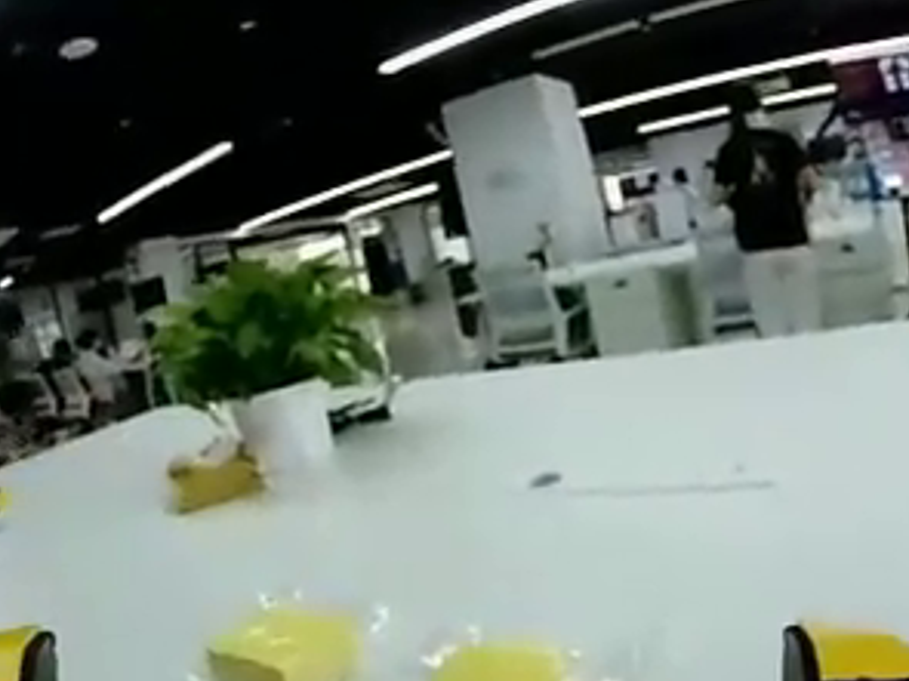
Does the width of the green plant at column 260, row 331 exceed 8 cm?
=> Yes
What is the depth value of the green plant at column 260, row 331? Answer in cm. Number only.
=> 90.4
